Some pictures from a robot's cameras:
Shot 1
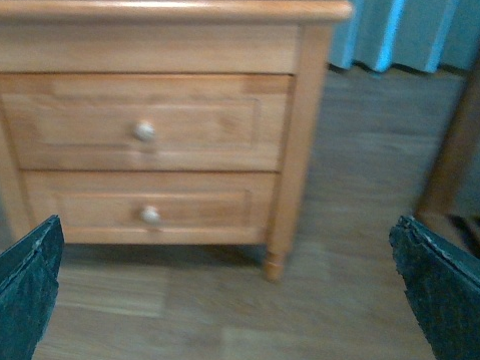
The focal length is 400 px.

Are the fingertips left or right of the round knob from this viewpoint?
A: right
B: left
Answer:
A
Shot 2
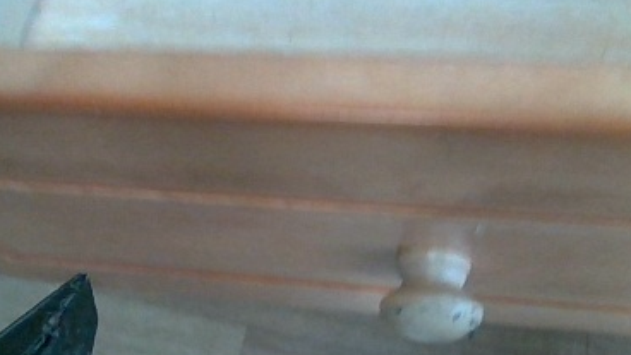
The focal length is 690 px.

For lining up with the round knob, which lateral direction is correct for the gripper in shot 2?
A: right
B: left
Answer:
A
